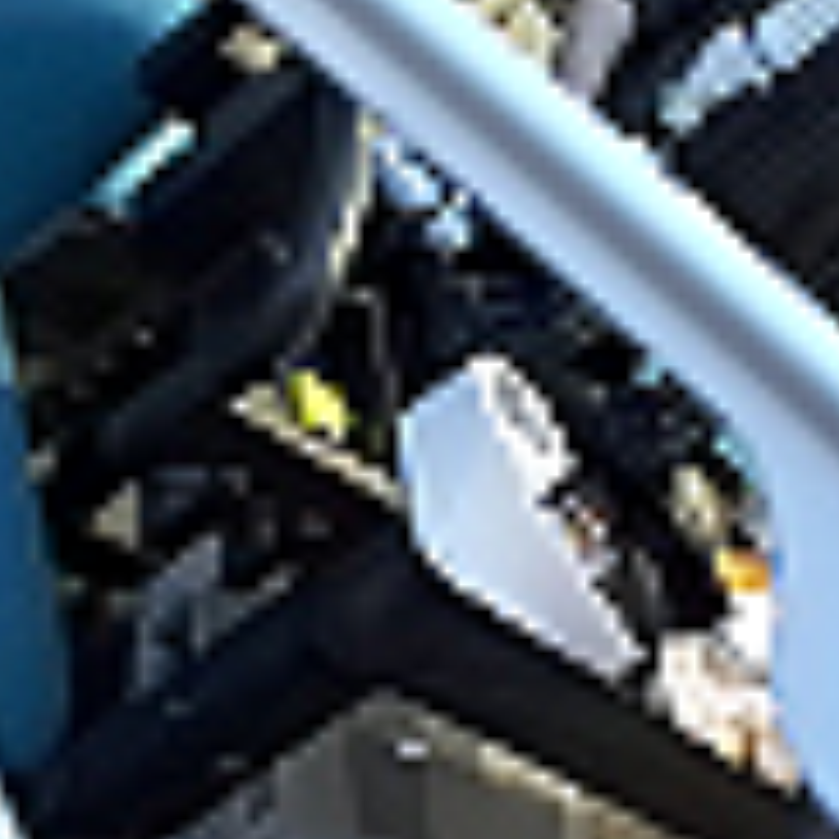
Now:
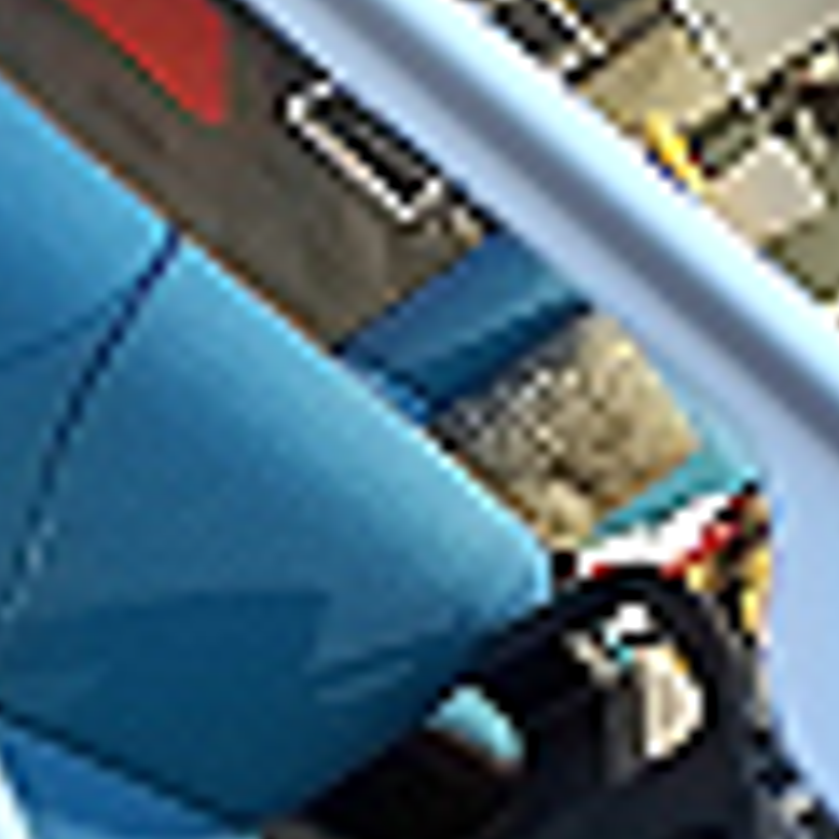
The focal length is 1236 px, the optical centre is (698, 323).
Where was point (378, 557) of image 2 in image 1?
[79, 36]
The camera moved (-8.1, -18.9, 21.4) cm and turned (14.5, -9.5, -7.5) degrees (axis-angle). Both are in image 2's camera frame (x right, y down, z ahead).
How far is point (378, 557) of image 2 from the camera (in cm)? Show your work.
In image 1: (79, 36)
Lens distortion: small
With the camera's turn undone = (79, 36) rotated by (-14.5, 9.5, 7.5) degrees = (351, 303)
Parallax in y = 303 - 557 = -254 px
Pixels from centre = 303 - 323 = -20 px
Depth = (focal length * move down - pixels from centre * move ahead) / parallax = (1236 * (-18.9) - (-20) * 21.4) / (-254) = (-23360.4 - (-428)) / (-254) = -22932.4 / (-254) = 90.3 cm
